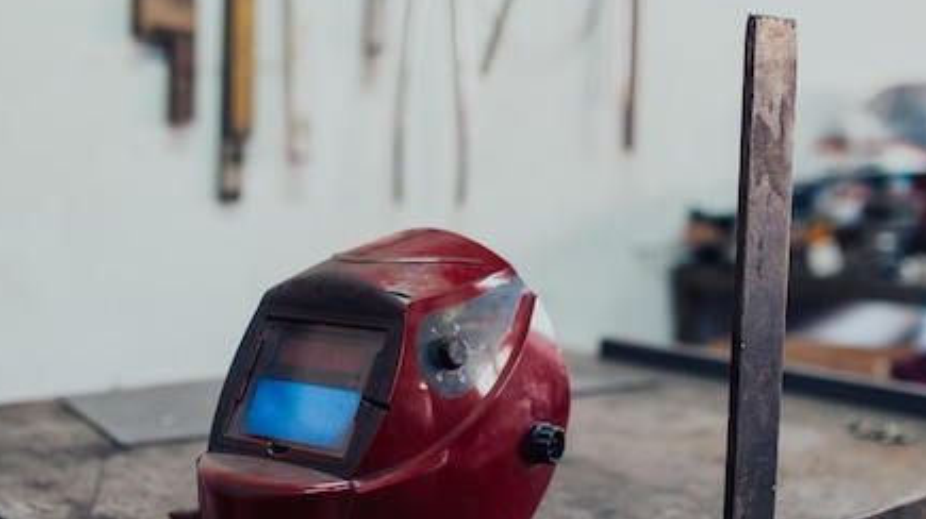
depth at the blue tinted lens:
115.6 cm
